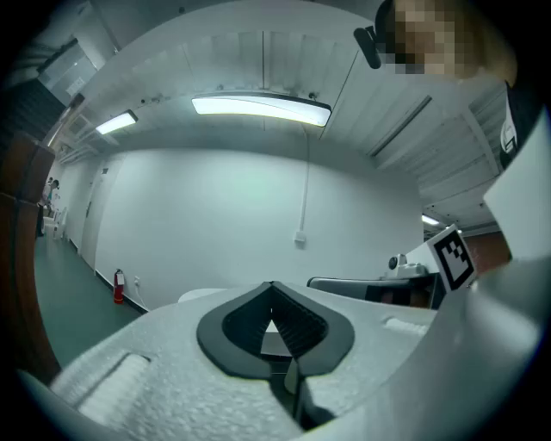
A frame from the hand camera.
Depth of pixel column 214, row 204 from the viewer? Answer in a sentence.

From where the picture was taken, pixel column 214, row 204 is about 1.27 m away.

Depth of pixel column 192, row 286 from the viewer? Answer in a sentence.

From where the picture was taken, pixel column 192, row 286 is about 1.09 m away.

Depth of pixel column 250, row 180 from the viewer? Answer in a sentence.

From where the picture was taken, pixel column 250, row 180 is about 1.33 m away.

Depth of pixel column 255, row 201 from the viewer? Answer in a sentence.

From where the picture was taken, pixel column 255, row 201 is about 1.28 m away.

